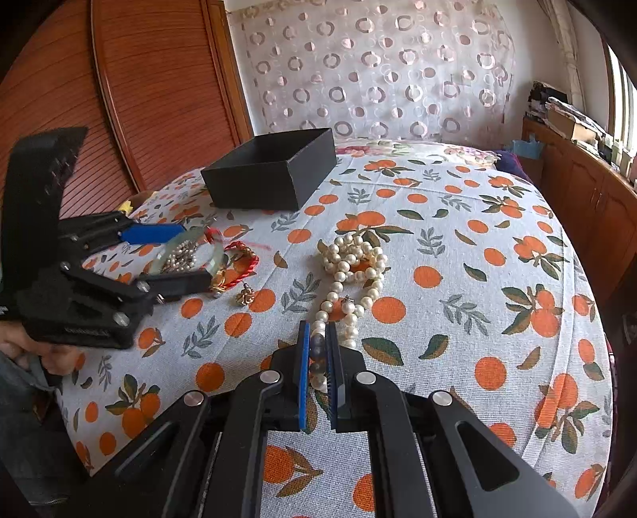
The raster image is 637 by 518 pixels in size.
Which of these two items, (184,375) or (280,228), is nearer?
(184,375)

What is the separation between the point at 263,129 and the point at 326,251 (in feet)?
7.81

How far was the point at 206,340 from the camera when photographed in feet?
0.50

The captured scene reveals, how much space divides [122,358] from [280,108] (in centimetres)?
233.1

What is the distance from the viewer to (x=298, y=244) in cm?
20.9

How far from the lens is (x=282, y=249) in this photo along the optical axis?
207 millimetres

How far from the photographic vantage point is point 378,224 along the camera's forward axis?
211 mm

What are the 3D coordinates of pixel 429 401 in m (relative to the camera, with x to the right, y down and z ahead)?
(0.036, 0.043, 0.065)

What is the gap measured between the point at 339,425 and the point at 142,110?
1.16m

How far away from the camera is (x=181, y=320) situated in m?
0.17

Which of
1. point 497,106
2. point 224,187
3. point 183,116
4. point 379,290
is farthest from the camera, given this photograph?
point 497,106

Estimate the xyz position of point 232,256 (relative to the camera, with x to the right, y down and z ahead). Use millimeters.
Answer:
(-77, -12, 214)

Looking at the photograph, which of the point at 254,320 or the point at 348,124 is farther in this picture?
the point at 348,124

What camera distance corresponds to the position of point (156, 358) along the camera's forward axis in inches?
5.68

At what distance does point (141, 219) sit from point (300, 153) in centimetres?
31.8

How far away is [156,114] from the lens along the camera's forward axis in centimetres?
72.3

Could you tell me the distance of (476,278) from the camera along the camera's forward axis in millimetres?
149

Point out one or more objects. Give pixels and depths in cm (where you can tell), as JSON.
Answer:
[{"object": "pearl necklace", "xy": [350, 271]}, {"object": "gold earring", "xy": [245, 297], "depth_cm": 17.1}]
